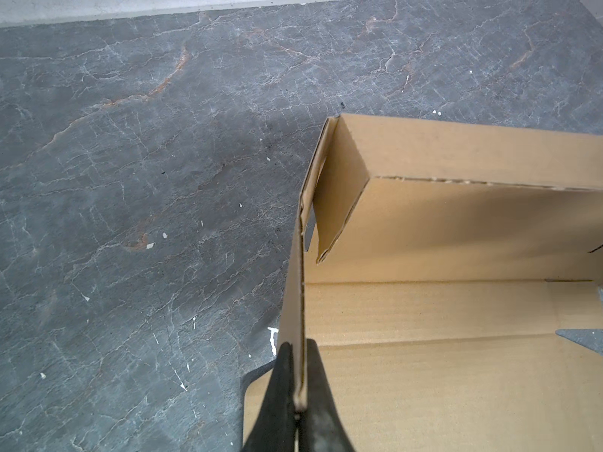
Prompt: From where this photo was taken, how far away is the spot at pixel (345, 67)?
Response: The spot at pixel (345, 67) sits about 32.7 centimeters away.

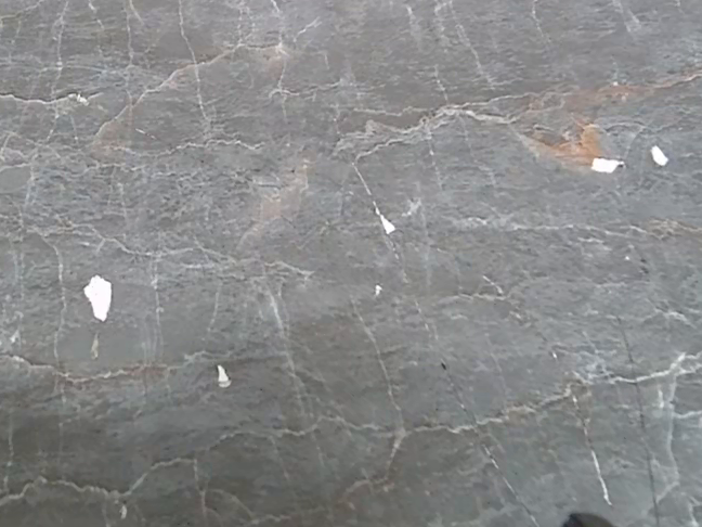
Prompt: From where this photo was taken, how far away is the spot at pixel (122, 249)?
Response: The spot at pixel (122, 249) sits about 16.9 centimeters away.

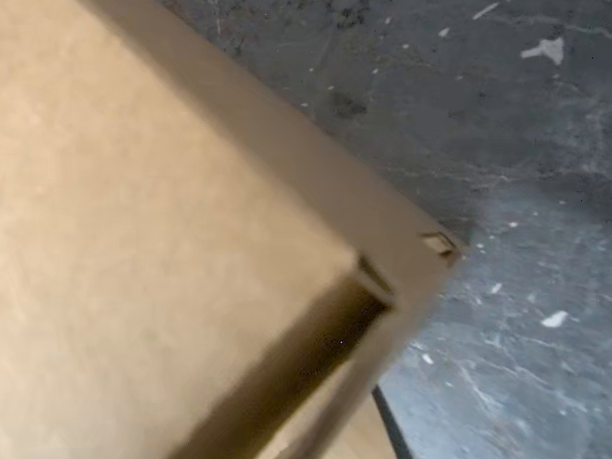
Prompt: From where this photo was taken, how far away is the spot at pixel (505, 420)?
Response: The spot at pixel (505, 420) sits about 19.7 centimeters away.

